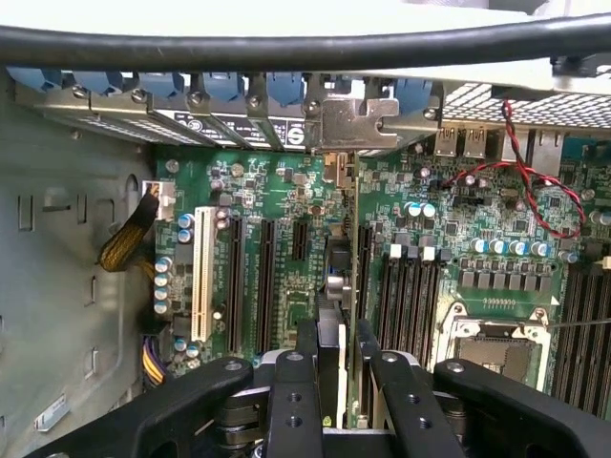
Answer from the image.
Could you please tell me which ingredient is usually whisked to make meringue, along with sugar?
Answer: Egg whites.
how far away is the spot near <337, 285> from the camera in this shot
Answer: Roughly 15.2cm.
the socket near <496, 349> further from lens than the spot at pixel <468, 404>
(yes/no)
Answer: Yes.
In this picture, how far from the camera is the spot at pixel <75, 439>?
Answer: Roughly 7.3cm.
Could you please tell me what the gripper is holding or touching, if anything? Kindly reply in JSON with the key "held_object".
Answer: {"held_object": "a thin upright circuit card"}
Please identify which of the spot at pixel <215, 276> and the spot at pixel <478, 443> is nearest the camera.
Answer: The spot at pixel <478, 443>.
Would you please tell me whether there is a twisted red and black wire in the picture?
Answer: Yes, there is.
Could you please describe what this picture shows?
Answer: A black robotic gripper reaches into an open metal computer case, over green circuit boards with slots, cables and other electronic parts.
